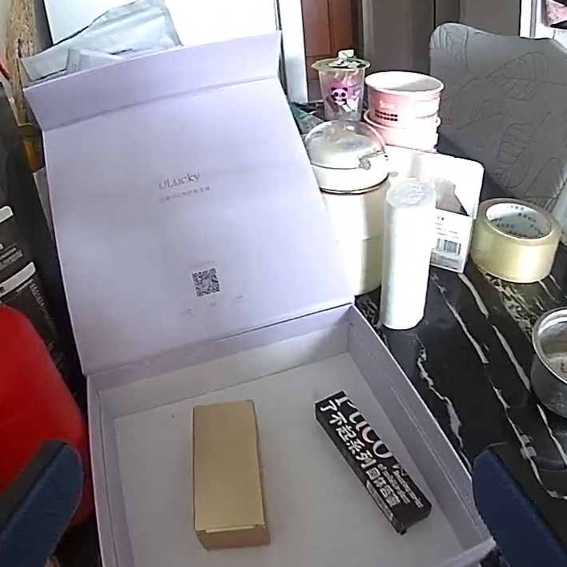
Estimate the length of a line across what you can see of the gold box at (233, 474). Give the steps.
Physical span ≈ 4.3 cm
Edges: (194, 479), (260, 471)
Span in the image = √((260 − 194)² + (479 − 471)²) = 66 px
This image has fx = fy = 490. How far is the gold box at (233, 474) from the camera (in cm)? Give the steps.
Depth = focal length × physical span ÷ span in the image = 490 × 4.3 ÷ 66 = 31.9 cm
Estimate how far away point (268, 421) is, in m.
0.380
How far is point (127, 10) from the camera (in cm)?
46.2
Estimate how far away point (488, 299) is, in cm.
47.2
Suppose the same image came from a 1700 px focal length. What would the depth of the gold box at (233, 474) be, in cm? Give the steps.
Depth = focal length × physical span ÷ span in the image = 1700 × 4.3 ÷ 66 = 110.8 cm
